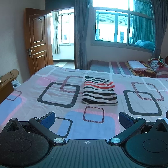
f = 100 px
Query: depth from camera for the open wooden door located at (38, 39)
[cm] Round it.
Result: About 186 cm
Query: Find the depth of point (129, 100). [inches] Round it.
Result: About 23 in
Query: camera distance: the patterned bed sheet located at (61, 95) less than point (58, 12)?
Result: Yes
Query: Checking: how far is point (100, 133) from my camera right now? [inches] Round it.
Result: About 15 in
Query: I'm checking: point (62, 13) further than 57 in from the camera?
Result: Yes
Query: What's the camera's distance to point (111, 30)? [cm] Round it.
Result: About 252 cm
